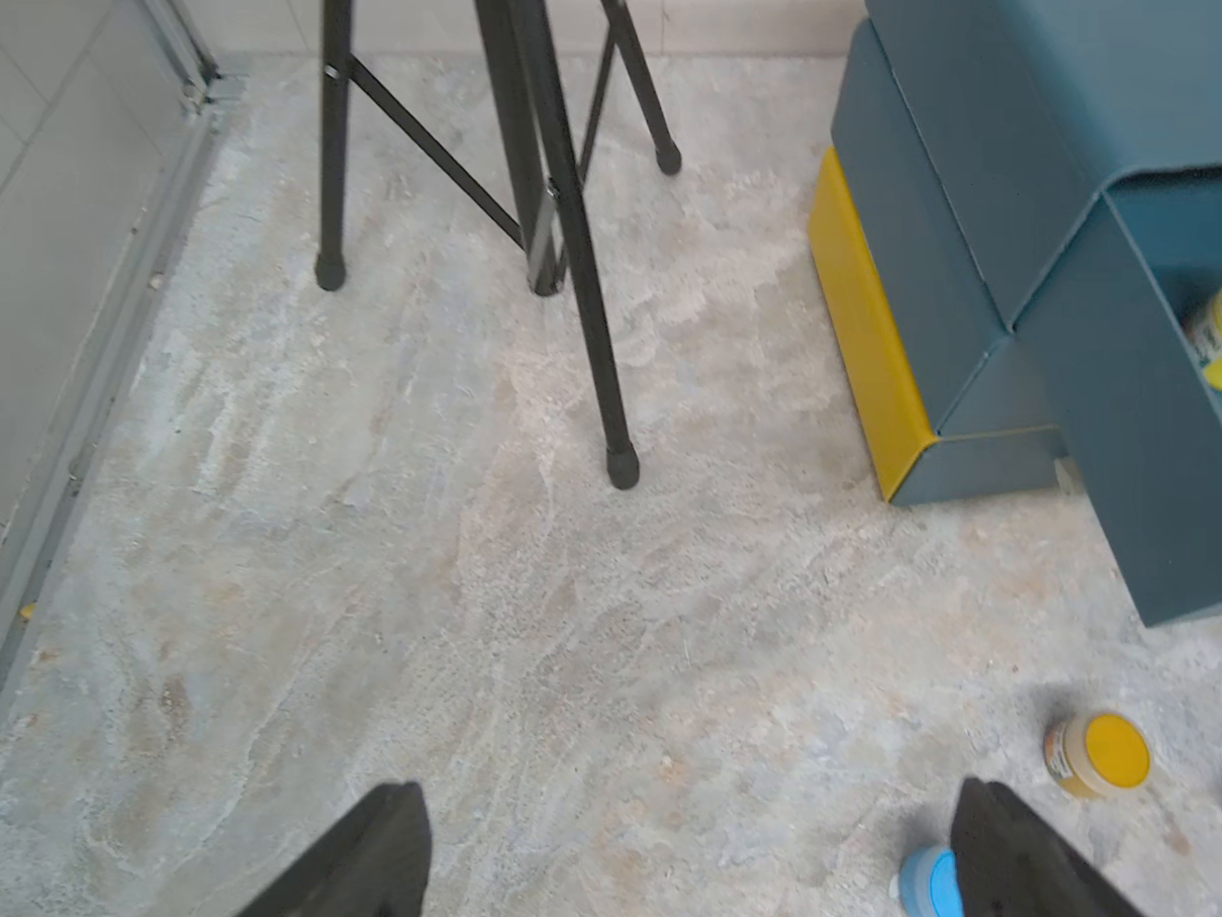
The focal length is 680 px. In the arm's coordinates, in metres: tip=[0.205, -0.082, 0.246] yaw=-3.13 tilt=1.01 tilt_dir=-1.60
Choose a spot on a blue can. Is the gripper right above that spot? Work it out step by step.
Blue can: at (934, 893)
Spot straight below the gripper: (662, 835)
Offset right in the image ≈ 0.110 m
Offset up in the image ≈ -0.020 m
Image right, in the arm's axes = (cos(yaw), sin(yaw)) = (cos(-3.13), sin(-3.13)) = (-1.000, -0.012)
Image up, in the arm's axes = (-sin(yaw), cos(yaw)) = (0.012, -1.000)
Move = offset right × image right + offset up × image up = 0.110 × (-1.000, -0.012) + (-0.020) × (0.012, -1.000) = (-0.110, 0.019) m
Goal = tip + move = (0.205, -0.082) + (-0.110, 0.019) = (0.095, -0.063) m
Length of the move = √((-0.110)² + 0.019²) = 0.112 m
Lined up (within 0.02 m)? 0.112 ≥ 0.02, so no
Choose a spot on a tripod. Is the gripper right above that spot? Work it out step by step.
Tripod: at (551, 98)
Spot straight below the gripper: (662, 835)
Offset right in the image ≈ -0.049 m
Offset up in the image ≈ 0.224 m
Image right, in the arm's axes = (cos(yaw), sin(yaw)) = (cos(-3.13), sin(-3.13)) = (-1.000, -0.012)
Image up, in the arm's axes = (-sin(yaw), cos(yaw)) = (0.012, -1.000)
Move = offset right × image right + offset up × image up = -0.049 × (-1.000, -0.012) + 0.224 × (0.012, -1.000) = (0.052, -0.223) m
Goal = tip + move = (0.205, -0.082) + (0.052, -0.223) = (0.257, -0.305) m
Length of the move = √(0.052² + (-0.223)²) = 0.229 m
Lined up (within 0.02 m)? 0.229 ≥ 0.02, so no
